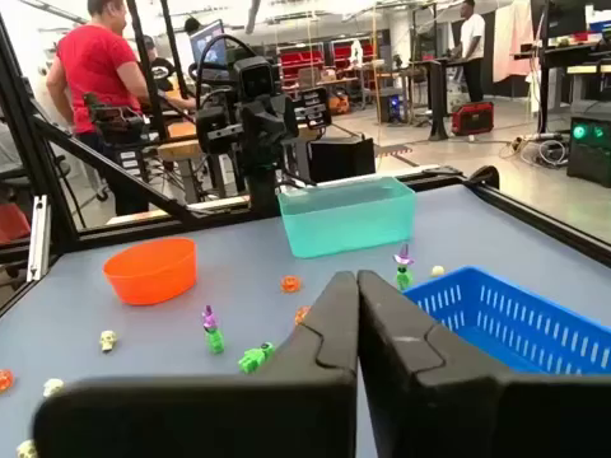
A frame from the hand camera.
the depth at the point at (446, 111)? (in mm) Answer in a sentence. The point at (446, 111) sits 3963 mm from the camera.
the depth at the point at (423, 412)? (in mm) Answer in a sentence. The point at (423, 412) sits 60 mm from the camera.
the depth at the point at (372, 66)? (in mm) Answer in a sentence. The point at (372, 66) sits 3969 mm from the camera.
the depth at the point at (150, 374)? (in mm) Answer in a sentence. The point at (150, 374) sits 379 mm from the camera.
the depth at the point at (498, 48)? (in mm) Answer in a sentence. The point at (498, 48) sits 3739 mm from the camera.
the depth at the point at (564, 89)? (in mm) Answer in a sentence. The point at (564, 89) sits 3625 mm from the camera.
